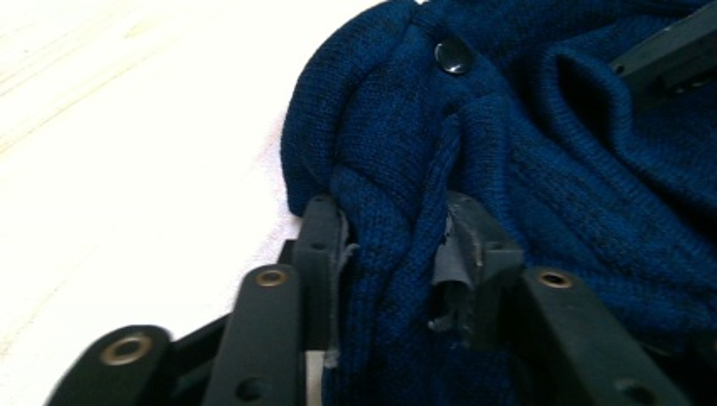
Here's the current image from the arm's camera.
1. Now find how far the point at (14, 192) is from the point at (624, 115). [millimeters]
188 millimetres
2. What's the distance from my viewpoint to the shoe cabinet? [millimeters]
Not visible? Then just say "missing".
missing
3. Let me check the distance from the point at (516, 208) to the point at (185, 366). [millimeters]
82 millimetres
